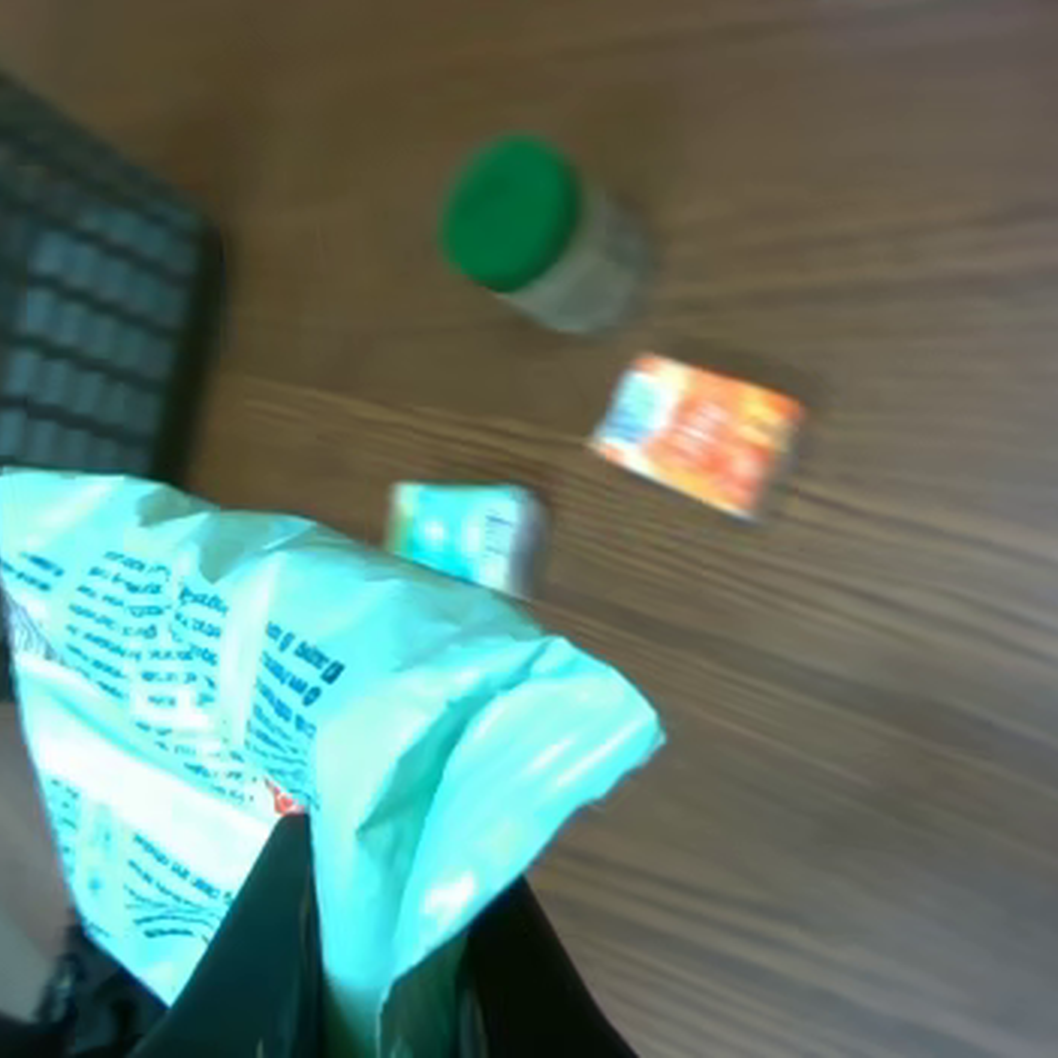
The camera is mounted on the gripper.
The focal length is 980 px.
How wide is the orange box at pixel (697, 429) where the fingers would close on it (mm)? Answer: 50 mm
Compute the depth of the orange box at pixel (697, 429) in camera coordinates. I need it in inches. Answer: 16.0 in
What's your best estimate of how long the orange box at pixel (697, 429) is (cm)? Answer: 7.8 cm
